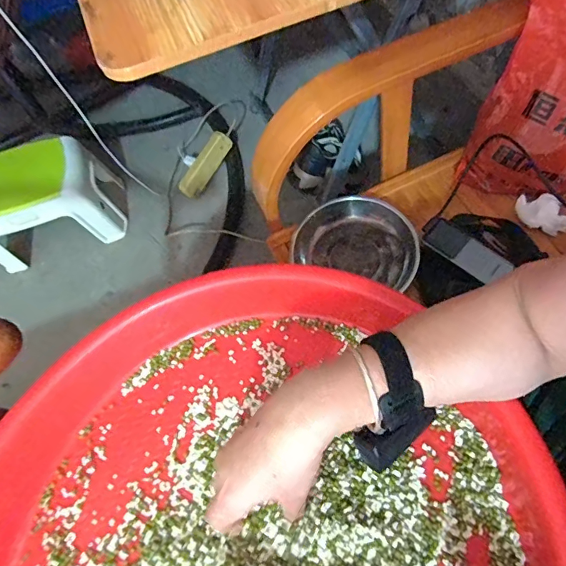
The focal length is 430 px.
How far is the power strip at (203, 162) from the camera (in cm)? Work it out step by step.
Opposite edges: (226, 134), (185, 196)
Physical span ≈ 20.0 cm
Apparent span = √((226 − 185)² + (196 − 134)²) = 74 px
Distance from the camera = focal length × physical span / apparent span = 430 × 20.0 / 74 = 116.2 cm
